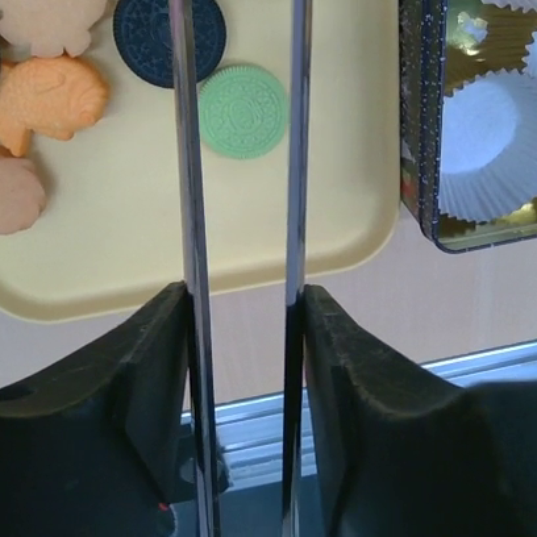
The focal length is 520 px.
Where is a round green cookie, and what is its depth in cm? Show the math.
Location: (242, 111)
Endpoints: (244, 63), (244, 159)
Size in the image = 159 − 63 = 96 px
True size ≈ 4.4 cm
Distance = focal length × true size ÷ size in the image = 520 × 4.4 ÷ 96 = 23.8 cm
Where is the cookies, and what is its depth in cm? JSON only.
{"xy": [40, 98], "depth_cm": 21.3}
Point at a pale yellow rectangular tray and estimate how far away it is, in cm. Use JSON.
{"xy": [104, 255], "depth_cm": 27.2}
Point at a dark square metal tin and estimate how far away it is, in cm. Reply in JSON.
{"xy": [421, 84], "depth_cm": 20.4}
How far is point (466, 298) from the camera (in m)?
0.32
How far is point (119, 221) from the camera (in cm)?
26.3
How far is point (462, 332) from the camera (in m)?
0.33
